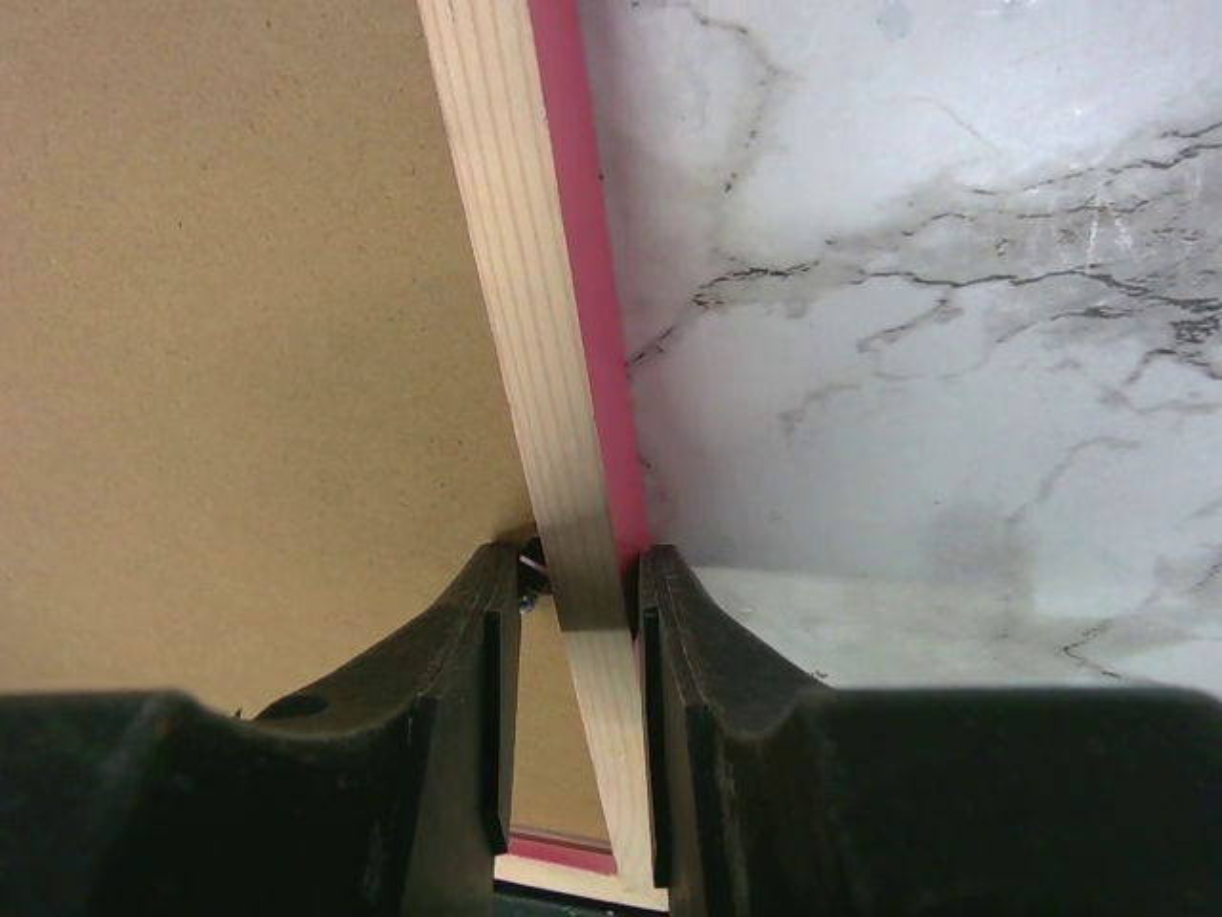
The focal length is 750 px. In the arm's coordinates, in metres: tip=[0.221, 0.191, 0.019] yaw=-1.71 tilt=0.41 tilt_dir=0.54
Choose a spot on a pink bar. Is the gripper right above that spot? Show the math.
Pink bar: at (558, 27)
Where the gripper would land: (585, 561)
Offset right in the picture ~ -0.001 m
Offset up in the picture ~ 0.093 m
Picture right, in the arm's axes = (cos(yaw), sin(yaw)) = (cos(-1.71), sin(-1.71)) = (-0.139, -0.990)
Picture up, in the arm's axes = (-sin(yaw), cos(yaw)) = (0.990, -0.139)
Move = offset right * picture right + offset up * picture up = -0.001 * (-0.139, -0.990) + 0.093 * (0.990, -0.139) = (0.092, -0.012) m
Goal = tip + move = (0.221, 0.191) + (0.092, -0.012) = (0.313, 0.179) m
Length of the move = sqrt(0.092**2 + (-0.012)**2) = 0.093 m
Lined up (within 0.02 m)? 0.093 >= 0.02, so no
